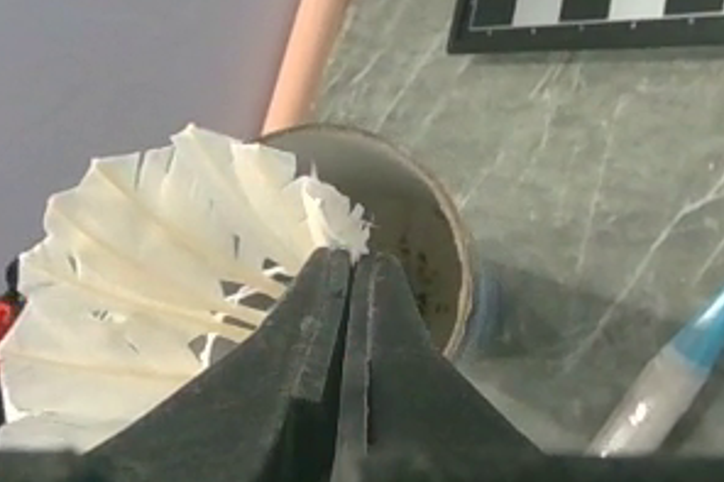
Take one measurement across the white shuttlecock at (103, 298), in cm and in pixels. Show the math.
Real span ≈ 5.7 cm
Edge pixels: (0, 374), (294, 159)
Apparent span = √((294 - 0)² + (374 - 159)²) = 364 px
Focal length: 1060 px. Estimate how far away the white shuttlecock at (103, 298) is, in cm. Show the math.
Distance = focal length · real span / apparent span = 1060 · 5.7 / 364 = 16.6 cm
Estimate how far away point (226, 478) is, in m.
0.071
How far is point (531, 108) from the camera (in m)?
0.631
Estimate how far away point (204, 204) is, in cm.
17.1
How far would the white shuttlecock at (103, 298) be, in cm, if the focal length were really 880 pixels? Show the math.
Distance = focal length · real span / apparent span = 880 · 5.7 / 364 = 13.8 cm
